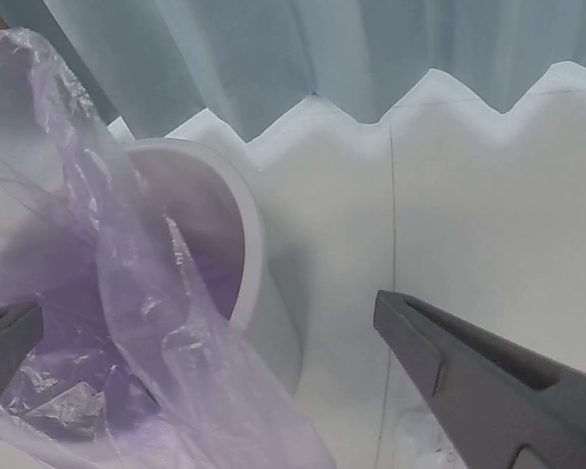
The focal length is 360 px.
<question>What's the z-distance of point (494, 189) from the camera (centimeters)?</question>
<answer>The depth is 42.1 cm.</answer>
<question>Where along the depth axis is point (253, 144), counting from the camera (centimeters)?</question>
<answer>Depth: 57.4 cm.</answer>
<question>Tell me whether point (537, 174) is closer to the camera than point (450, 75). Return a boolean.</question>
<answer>True</answer>
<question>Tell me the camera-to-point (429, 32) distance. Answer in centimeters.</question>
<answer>It's roughly 45.8 cm from the lens.</answer>
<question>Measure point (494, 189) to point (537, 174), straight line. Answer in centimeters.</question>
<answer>Looks like 5.9 cm.</answer>
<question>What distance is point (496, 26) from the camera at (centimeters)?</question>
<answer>Maybe 37.1 cm.</answer>
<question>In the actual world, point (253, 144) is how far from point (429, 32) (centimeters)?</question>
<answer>32.1 cm</answer>
